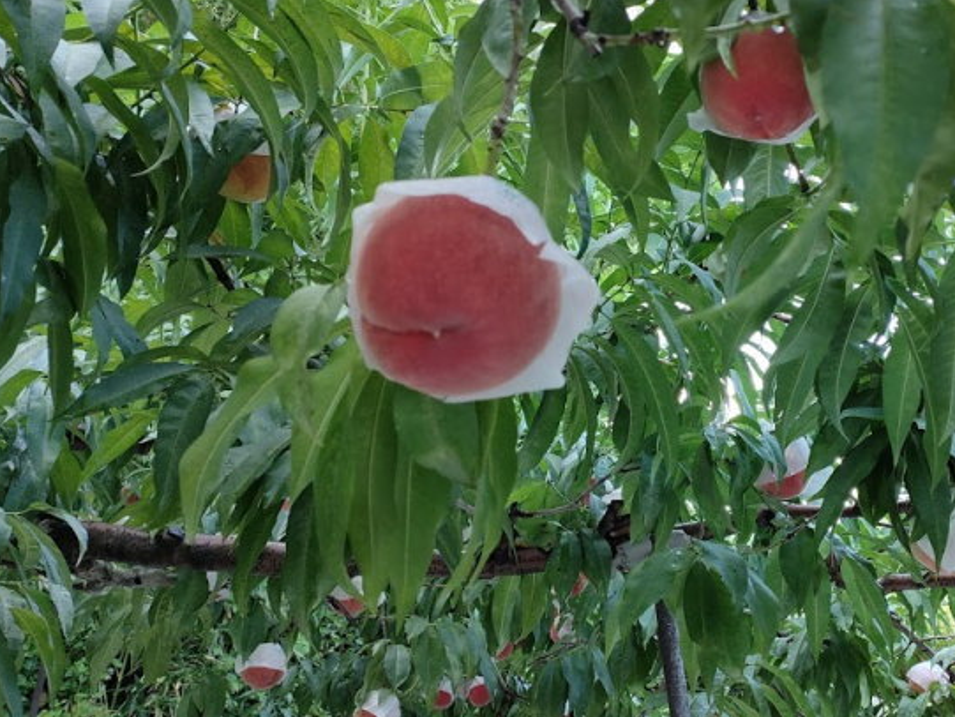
**I'm curious how wide the peach at x=463, y=290 is. No need to be exact. Answer in a sentence.**
The span of the peach at x=463, y=290 from edge to edge is 91 mm.

**Depth-wise, which is further back, the peach at x=463, y=290 or the green leaf at x=883, y=87? Answer in a sentence.**
Comparing how far the peach at x=463, y=290 and the green leaf at x=883, y=87 are from the camera, the farther is the peach.

